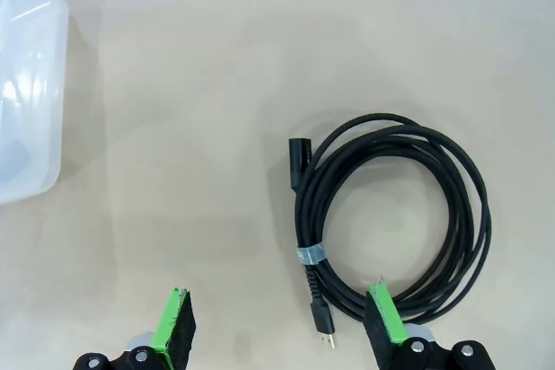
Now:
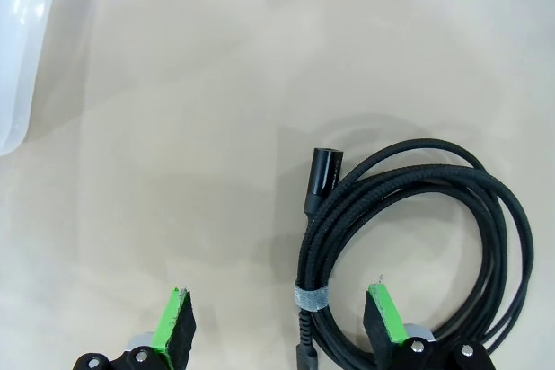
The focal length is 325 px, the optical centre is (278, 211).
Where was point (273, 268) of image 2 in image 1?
[277, 241]
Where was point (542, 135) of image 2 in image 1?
[474, 94]
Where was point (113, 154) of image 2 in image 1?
[137, 176]
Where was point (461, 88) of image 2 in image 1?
[394, 75]
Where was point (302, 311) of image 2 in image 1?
[307, 267]
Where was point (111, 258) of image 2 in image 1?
[145, 261]
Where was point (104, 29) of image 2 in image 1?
[114, 82]
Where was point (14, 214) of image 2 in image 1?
[53, 243]
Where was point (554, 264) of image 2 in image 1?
[519, 198]
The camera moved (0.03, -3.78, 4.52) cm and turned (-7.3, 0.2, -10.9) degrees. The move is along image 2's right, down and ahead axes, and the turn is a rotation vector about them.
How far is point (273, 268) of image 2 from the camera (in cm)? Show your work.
Same point in image 1: (277, 241)
Lens distortion: small
Corrected for the turn = (277, 241) rotated by (7.3, -0.2, 10.9) degrees = (274, 199)
Shift in y = 199 - 268 = -69 px
Pixels from centre = 199 - 211 = -12 px
Depth = (focal length * move down - pixels from centre * move ahead) / shift = (325 * (-3.78) - (-12) * 4.52) / (-69) = (-1228.5 - (-54.24)) / (-69) = -1174.26 / (-69) = 17.0 cm
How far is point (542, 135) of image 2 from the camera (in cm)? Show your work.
Same point in image 1: (474, 94)
Lens distortion: too large to triangulate
Estimated depth: about 15.3 cm
